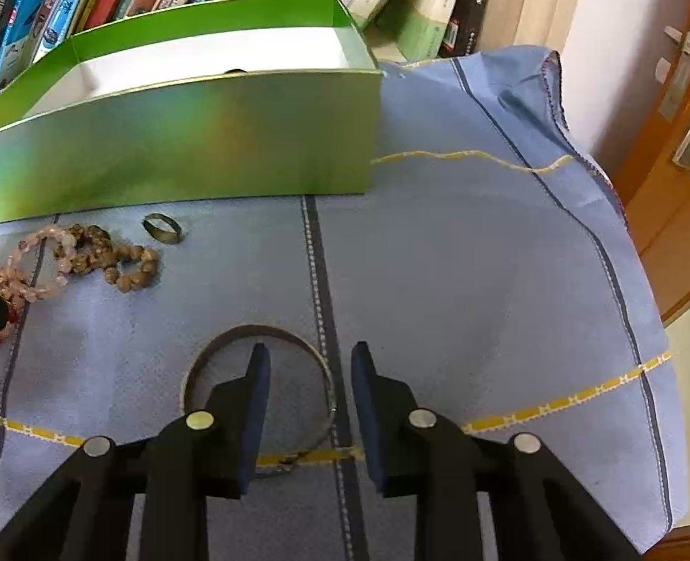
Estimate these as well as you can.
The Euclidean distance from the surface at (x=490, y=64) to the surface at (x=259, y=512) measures 0.36 m.
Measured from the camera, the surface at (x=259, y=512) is 0.10 m away.
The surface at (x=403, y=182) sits 0.20 m from the camera.
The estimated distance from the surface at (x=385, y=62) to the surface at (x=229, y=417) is 0.34 m.
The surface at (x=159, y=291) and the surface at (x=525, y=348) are 0.17 m apart.
